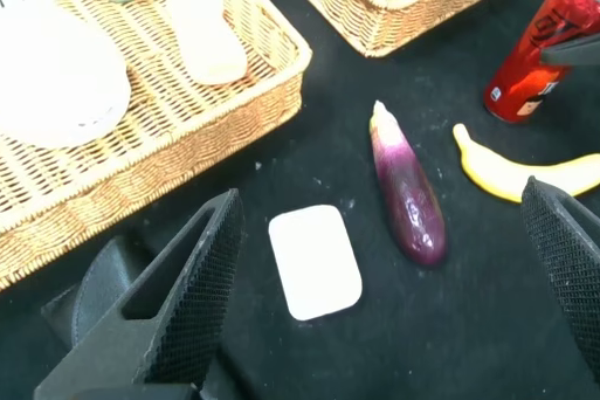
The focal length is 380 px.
Suppose a half-photo thumbnail must include the eggplant. Which half, right or left, should it show?
Answer: right
Would the banana have to move leftward in the picture to reach its centre?
Answer: yes
A point one quarter of the way from the eggplant toward the soap bar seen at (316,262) lies on which side of the eggplant, left or right?
Answer: left
Tracing a straight line with your finger from the banana toward the soap bar, do you move right or left?
Answer: left
